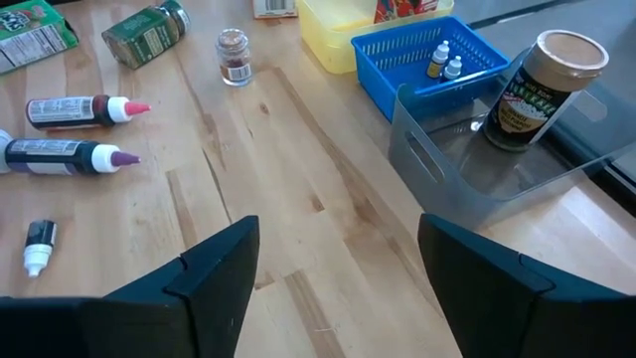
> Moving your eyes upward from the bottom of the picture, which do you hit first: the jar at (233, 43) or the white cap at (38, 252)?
the white cap
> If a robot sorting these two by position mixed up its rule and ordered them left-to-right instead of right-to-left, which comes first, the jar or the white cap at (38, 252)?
the white cap
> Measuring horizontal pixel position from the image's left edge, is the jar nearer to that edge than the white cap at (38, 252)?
no
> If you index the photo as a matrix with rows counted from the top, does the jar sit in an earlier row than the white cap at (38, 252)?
yes
